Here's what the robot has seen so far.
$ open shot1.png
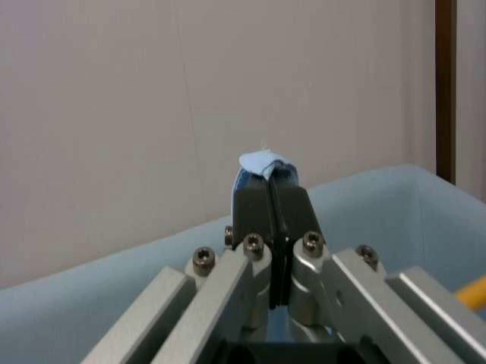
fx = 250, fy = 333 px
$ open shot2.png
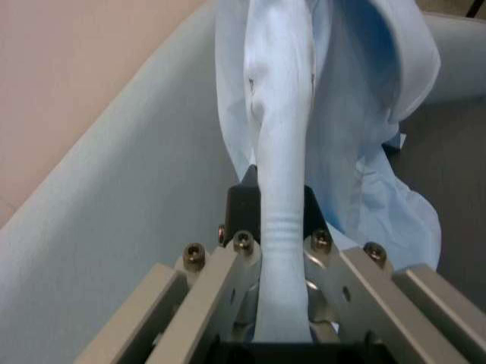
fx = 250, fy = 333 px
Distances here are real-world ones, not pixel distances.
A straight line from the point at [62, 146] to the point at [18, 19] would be 16.4 cm long.
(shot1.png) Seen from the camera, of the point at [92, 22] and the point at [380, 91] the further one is the point at [380, 91].
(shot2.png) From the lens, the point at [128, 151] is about 46.2 cm away.
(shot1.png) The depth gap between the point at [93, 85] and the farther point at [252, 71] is 10.1 cm.
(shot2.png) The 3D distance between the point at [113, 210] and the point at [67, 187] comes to 7.3 cm.
